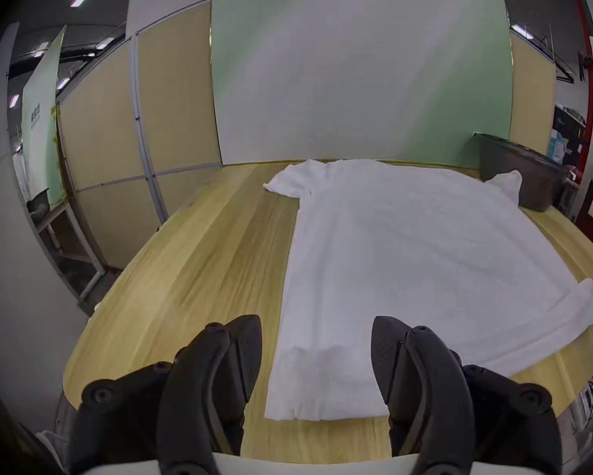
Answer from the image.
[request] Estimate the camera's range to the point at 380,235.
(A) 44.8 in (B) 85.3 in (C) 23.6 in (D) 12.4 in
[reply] D
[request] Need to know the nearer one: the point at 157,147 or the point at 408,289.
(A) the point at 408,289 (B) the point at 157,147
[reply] A
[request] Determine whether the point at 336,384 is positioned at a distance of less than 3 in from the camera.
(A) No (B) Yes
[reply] A
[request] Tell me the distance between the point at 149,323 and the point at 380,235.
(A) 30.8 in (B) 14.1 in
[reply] B
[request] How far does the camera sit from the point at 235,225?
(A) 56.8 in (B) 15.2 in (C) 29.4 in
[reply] B
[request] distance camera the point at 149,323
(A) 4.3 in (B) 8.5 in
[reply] B
